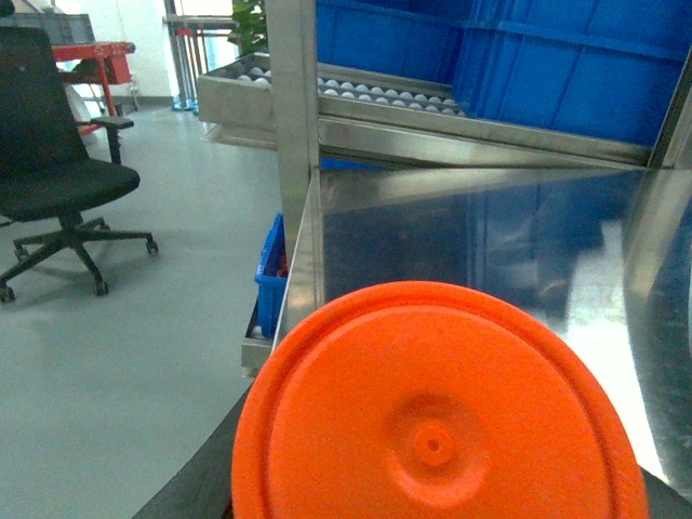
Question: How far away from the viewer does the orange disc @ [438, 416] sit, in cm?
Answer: 6.6

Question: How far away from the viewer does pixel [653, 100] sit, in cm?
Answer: 73.8

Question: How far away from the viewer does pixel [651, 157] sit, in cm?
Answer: 73.4

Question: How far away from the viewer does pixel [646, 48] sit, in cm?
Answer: 69.1

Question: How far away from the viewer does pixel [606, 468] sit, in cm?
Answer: 6.1

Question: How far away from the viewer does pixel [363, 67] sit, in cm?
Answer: 114.9

